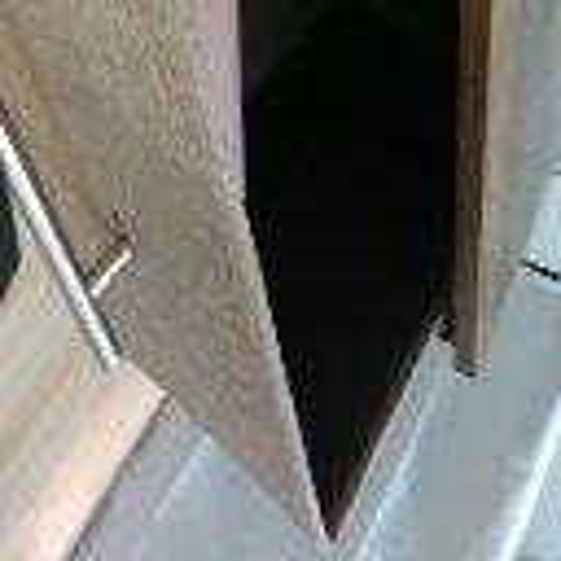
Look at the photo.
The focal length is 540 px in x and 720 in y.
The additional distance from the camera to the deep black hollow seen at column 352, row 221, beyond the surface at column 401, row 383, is 3 inches.
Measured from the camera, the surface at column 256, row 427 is 10 inches away.
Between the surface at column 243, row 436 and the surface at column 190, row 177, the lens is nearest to the surface at column 190, row 177.
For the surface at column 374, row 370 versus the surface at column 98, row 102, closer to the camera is the surface at column 98, row 102.
